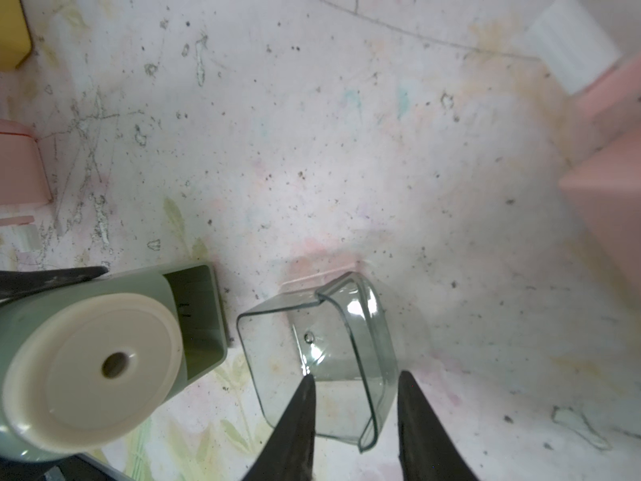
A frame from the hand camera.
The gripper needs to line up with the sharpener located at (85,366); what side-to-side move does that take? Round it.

Left 10 centimetres

